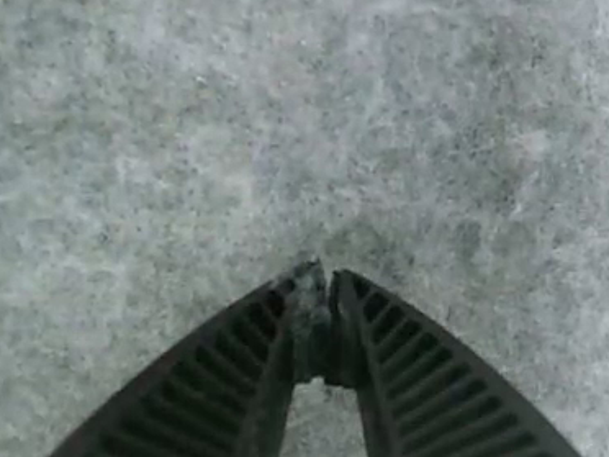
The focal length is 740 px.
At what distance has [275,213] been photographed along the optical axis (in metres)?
0.145

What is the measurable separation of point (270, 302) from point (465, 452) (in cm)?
4.4

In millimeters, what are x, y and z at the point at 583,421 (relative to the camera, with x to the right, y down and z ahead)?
(61, 42, 159)

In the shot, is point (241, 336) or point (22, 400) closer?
point (241, 336)

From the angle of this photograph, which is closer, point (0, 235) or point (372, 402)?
point (372, 402)

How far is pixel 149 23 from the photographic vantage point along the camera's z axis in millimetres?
142

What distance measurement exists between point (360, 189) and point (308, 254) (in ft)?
0.056

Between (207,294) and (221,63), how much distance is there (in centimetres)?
4.4

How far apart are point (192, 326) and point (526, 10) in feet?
0.322

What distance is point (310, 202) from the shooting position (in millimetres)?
146

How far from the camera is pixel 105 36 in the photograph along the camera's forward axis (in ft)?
0.460

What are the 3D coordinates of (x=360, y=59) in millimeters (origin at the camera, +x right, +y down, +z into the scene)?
(11, -35, 150)

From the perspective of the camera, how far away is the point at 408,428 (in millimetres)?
96

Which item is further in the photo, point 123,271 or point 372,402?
point 123,271

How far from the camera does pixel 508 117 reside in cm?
15.7

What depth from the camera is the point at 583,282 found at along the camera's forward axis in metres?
0.160

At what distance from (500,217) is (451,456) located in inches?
2.99

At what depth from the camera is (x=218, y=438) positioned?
0.095m

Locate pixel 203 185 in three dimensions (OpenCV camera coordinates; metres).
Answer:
(-0.019, -0.008, 0.142)

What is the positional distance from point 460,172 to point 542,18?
0.135 ft

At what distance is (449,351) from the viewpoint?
10.8cm
